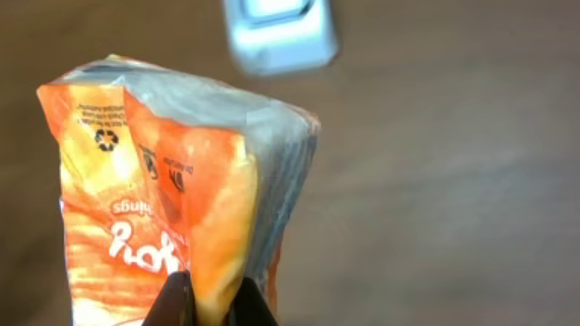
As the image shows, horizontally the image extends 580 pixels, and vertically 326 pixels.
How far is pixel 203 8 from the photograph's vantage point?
1.805ft

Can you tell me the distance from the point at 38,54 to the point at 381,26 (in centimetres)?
43.8

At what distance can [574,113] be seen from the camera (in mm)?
431

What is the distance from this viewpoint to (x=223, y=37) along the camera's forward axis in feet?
1.758

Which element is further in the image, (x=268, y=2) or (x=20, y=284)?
(x=20, y=284)

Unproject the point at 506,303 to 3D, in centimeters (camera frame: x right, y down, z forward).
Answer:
(16.5, 10.8, 42.0)

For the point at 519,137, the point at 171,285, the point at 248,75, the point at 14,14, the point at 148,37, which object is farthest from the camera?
the point at 14,14

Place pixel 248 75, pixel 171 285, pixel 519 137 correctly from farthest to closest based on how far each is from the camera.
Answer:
1. pixel 248 75
2. pixel 519 137
3. pixel 171 285

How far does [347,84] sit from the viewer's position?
48.6 cm

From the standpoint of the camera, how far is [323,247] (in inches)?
18.28

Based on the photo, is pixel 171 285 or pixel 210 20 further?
pixel 210 20

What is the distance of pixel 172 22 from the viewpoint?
55.9 centimetres

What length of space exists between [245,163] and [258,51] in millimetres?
398

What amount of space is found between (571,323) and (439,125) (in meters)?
0.176

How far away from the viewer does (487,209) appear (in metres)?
0.435

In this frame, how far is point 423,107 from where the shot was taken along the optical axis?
0.464 m

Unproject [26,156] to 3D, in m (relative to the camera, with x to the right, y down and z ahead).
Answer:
(-0.329, -0.007, 0.580)

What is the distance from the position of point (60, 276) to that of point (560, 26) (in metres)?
0.550

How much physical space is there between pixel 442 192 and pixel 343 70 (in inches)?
5.70

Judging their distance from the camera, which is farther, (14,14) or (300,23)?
(14,14)

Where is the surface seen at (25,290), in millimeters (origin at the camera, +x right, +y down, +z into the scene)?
(-304, 147, 543)

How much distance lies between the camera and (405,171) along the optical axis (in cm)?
45.7

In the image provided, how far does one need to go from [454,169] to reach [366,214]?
83 mm
